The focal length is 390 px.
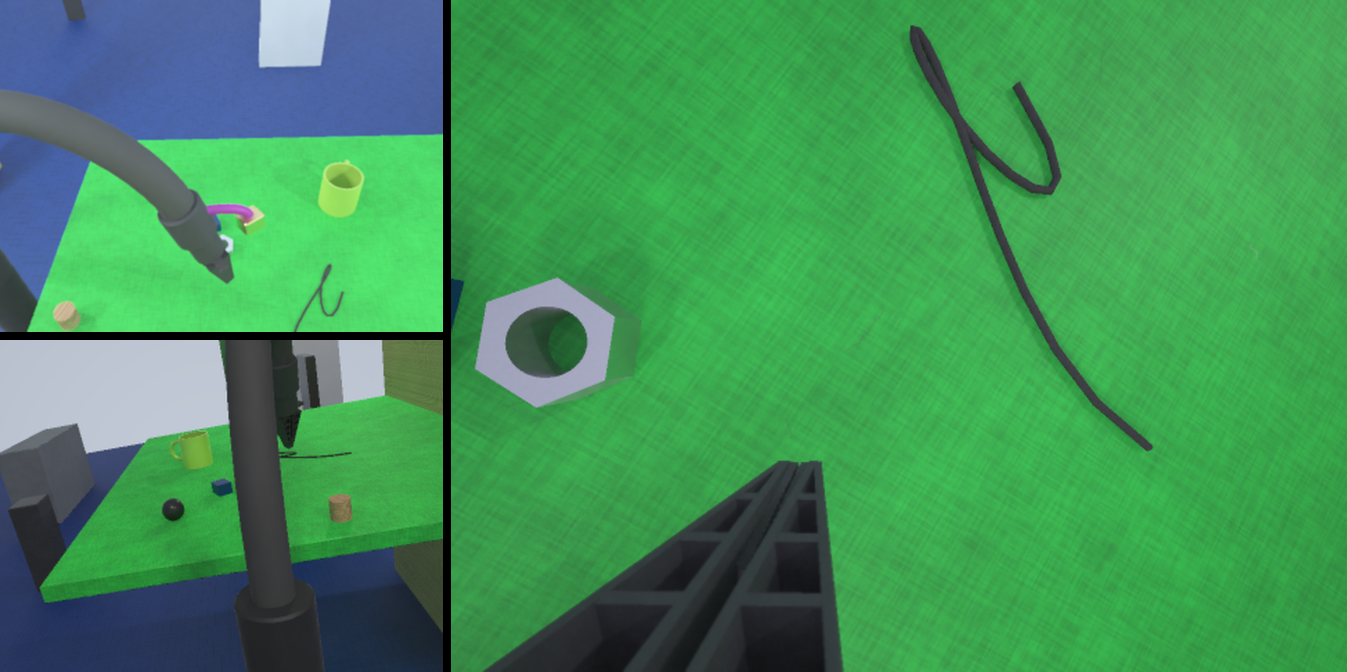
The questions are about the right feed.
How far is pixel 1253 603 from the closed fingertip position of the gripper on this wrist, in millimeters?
254

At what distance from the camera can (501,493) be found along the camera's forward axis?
0.145 meters

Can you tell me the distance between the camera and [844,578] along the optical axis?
166 millimetres

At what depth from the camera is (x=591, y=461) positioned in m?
0.150

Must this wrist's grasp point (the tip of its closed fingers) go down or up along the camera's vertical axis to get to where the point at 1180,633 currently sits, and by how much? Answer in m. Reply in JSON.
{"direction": "down", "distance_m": 0.108}

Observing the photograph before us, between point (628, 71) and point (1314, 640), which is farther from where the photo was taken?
point (1314, 640)

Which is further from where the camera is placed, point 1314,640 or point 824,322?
point 1314,640

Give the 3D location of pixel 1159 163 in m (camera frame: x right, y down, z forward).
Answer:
(0.136, -0.090, 0.203)

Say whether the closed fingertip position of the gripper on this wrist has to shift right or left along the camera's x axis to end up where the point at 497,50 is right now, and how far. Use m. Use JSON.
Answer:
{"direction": "left", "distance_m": 0.129}

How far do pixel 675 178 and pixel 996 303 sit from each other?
5.85 inches

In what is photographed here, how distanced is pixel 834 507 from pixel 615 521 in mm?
85

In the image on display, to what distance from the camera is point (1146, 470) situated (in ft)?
0.638

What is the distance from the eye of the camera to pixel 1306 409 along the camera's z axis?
0.214 meters

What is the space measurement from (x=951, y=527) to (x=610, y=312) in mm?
162

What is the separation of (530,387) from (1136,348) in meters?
0.253

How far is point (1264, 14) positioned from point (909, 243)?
0.250 m

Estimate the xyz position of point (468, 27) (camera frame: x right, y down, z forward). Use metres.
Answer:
(-0.165, -0.118, 0.148)

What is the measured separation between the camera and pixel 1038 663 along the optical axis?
18.0 cm

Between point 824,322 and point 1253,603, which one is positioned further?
point 1253,603

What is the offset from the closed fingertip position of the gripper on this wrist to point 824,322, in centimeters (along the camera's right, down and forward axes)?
(-0.6, -4.7, 6.3)

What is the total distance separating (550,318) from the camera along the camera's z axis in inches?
5.70

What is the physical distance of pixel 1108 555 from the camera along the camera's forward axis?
0.189m

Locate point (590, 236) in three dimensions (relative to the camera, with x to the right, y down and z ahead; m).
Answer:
(-0.122, -0.040, 0.153)

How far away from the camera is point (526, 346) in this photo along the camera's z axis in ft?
0.455

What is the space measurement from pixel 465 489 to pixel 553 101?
0.496 ft
